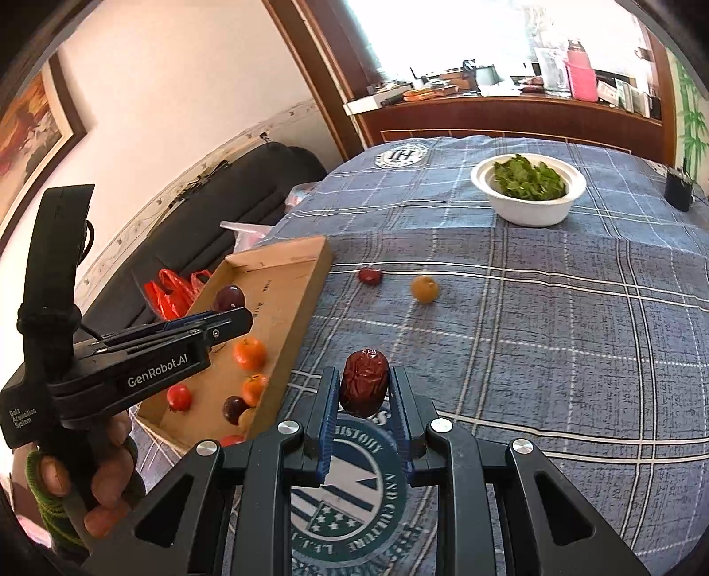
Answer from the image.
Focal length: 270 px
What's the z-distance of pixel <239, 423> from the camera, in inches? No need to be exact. 8 inches.
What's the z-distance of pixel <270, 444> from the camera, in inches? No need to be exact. 3 inches.
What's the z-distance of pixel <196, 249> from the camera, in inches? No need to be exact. 40 inches.
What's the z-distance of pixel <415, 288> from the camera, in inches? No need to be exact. 10 inches.
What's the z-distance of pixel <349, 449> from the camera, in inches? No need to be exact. 7 inches.
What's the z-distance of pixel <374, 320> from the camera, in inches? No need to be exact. 11 inches.
